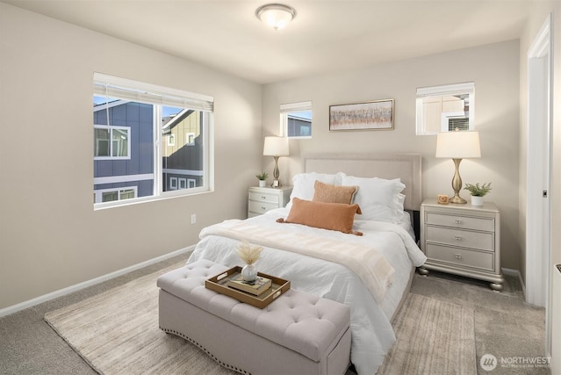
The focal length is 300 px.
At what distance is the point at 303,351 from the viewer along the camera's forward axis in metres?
1.45

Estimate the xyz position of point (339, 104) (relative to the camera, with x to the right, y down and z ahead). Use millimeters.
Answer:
(821, -1151, 4200)

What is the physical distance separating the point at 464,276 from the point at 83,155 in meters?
3.92

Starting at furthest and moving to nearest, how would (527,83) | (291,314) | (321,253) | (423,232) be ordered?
1. (423,232)
2. (527,83)
3. (321,253)
4. (291,314)

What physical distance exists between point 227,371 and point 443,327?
5.23 ft

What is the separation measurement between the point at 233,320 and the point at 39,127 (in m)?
2.35

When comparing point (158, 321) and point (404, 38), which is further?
point (404, 38)

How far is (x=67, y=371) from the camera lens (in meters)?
1.80

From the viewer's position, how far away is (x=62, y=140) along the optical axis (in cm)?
271

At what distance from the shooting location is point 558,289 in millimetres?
1465

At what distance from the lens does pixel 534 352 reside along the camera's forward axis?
1.93 metres

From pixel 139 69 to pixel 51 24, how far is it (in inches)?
32.0

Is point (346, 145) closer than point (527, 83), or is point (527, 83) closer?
point (527, 83)

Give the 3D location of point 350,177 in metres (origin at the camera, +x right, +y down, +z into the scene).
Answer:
(0.79, -0.11, 3.40)

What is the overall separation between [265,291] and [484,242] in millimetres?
2312

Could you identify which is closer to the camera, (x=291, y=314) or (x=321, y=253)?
(x=291, y=314)

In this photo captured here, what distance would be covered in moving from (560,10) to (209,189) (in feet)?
12.4

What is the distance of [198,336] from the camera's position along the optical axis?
1.91 metres

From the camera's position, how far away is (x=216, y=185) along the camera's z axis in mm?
4280

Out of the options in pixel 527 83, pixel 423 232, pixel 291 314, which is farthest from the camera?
pixel 423 232

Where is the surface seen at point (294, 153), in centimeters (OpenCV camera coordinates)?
(22, -54, 471)

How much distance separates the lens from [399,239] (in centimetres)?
264

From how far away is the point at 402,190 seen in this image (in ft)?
10.9
